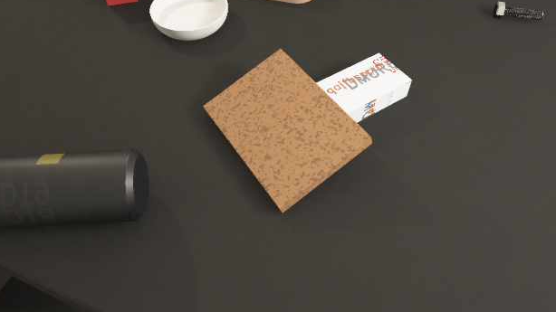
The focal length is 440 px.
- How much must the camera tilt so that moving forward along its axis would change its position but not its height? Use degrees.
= 54
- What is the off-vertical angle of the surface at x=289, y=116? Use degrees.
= 71
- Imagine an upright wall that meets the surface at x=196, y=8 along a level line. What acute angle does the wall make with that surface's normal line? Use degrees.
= 0
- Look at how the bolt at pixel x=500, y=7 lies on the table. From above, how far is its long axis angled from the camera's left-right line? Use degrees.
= 13
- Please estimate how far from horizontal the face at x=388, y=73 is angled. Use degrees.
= 0
